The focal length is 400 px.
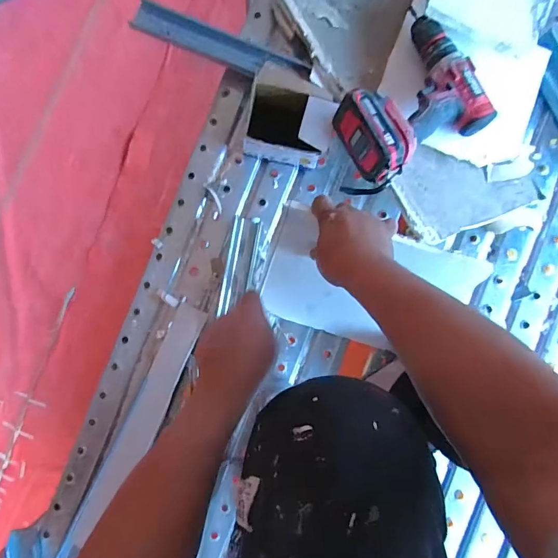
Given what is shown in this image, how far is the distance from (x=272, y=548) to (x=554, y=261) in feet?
2.26

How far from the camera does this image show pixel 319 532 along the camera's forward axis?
24.6 cm

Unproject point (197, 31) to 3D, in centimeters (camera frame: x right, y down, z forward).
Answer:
(-14.4, -41.7, 70.2)

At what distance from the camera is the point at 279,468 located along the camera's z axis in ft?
0.90

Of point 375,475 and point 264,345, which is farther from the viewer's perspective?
point 264,345

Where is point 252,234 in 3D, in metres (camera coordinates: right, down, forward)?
(-0.050, -0.072, 0.680)

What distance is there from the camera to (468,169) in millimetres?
673

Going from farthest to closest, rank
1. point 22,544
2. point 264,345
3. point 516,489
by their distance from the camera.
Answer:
point 22,544
point 264,345
point 516,489

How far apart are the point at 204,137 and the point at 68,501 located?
679mm

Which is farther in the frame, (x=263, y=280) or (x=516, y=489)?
(x=263, y=280)

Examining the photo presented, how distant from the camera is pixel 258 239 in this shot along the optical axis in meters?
0.68

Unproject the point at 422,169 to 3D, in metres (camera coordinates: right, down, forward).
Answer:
(0.220, -0.167, 0.662)

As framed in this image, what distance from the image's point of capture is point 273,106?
66.5 centimetres

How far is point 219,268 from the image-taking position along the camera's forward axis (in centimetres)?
68.4

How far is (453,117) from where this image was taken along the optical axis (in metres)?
0.64

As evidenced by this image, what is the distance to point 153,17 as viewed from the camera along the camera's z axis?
0.69 meters

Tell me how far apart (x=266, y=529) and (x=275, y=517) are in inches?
0.65

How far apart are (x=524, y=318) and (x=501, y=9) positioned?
49.6cm

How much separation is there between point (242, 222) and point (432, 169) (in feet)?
1.03

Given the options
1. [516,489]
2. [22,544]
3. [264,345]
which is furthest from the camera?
[22,544]

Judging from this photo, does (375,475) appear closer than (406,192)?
Yes

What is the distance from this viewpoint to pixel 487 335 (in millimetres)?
294

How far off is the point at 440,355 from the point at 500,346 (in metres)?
0.04
